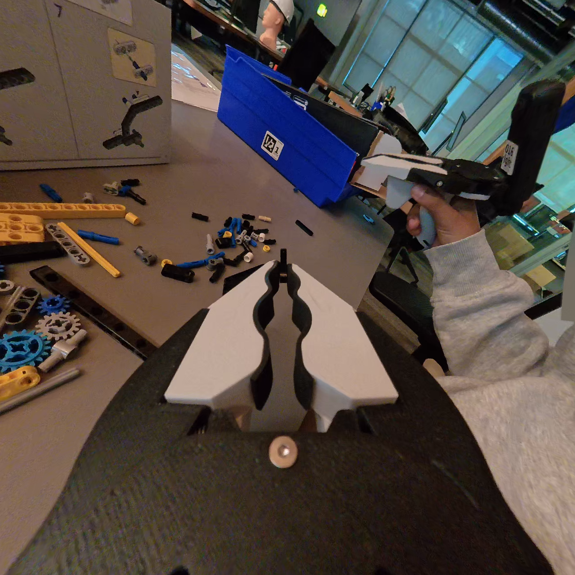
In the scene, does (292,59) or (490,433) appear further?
(292,59)

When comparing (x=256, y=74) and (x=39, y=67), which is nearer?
(x=39, y=67)

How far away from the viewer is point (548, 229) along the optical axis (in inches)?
150.05

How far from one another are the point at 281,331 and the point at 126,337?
0.114 m

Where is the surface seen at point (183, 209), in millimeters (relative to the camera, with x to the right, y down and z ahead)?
(-106, -79, 246)

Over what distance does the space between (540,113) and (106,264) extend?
1.305ft

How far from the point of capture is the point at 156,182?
252 millimetres

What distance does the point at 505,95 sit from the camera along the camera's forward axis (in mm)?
4721

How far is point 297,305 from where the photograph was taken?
105 millimetres

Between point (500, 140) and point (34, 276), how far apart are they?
6.433 m

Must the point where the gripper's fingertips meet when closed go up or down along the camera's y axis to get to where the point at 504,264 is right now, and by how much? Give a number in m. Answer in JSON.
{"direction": "up", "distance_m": 0.335}

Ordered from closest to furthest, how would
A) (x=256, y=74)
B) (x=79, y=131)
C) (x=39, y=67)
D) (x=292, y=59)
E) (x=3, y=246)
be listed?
1. (x=3, y=246)
2. (x=39, y=67)
3. (x=79, y=131)
4. (x=256, y=74)
5. (x=292, y=59)

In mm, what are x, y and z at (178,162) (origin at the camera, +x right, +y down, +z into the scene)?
(-133, -153, 295)

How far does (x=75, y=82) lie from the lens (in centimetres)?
18.1

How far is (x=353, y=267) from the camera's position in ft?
1.156

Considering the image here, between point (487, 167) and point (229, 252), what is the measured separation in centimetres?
33.6

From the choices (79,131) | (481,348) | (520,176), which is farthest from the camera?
(481,348)

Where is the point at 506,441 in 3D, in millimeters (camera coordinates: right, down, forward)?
(156, 110, 172)

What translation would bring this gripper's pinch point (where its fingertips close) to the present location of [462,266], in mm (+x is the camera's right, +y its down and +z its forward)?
(225, -12, 156)

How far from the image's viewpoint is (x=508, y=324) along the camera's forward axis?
28.5 cm

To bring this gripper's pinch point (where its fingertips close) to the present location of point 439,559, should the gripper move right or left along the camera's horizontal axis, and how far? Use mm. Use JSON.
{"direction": "right", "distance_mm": 24}

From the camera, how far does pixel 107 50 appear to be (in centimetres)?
18.7

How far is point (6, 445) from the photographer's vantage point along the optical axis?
0.100 metres

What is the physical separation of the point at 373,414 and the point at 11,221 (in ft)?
0.728

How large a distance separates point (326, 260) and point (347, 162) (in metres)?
0.162

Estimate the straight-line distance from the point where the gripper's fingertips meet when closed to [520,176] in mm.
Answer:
296
